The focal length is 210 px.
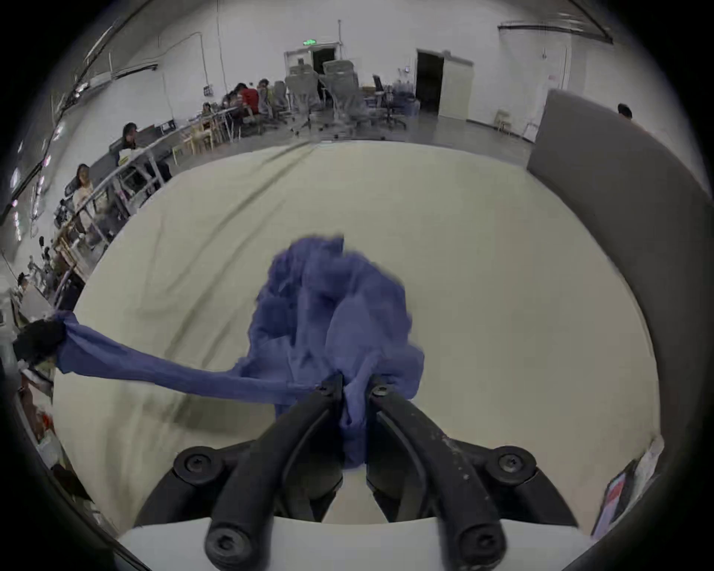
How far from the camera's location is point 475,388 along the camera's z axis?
0.694 ft

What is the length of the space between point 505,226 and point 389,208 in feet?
0.917

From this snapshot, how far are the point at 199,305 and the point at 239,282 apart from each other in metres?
0.082

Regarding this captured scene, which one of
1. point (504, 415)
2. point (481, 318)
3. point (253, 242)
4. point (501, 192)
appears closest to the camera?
point (504, 415)

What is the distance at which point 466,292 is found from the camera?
0.295 m

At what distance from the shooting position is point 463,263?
0.330m

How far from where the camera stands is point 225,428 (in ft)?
0.608

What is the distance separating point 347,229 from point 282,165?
16.89 inches

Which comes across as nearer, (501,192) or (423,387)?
(423,387)

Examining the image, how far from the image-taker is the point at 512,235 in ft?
1.246

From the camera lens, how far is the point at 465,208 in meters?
0.433

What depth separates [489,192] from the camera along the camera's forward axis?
0.500 metres

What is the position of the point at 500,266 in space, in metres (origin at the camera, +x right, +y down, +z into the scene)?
(0.260, -0.036, 0.325)

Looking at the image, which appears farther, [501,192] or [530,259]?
[501,192]

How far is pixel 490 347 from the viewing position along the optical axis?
0.790ft

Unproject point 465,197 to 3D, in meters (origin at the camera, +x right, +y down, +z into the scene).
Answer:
(0.276, -0.225, 0.464)

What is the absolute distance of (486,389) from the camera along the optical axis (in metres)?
0.209

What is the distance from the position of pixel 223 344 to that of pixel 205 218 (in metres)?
0.382

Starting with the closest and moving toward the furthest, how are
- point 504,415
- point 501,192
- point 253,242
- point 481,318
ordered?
point 504,415 → point 481,318 → point 253,242 → point 501,192

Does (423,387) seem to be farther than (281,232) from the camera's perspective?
No

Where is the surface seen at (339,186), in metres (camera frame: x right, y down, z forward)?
(-0.043, -0.244, 0.483)

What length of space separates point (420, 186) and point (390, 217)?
176 mm
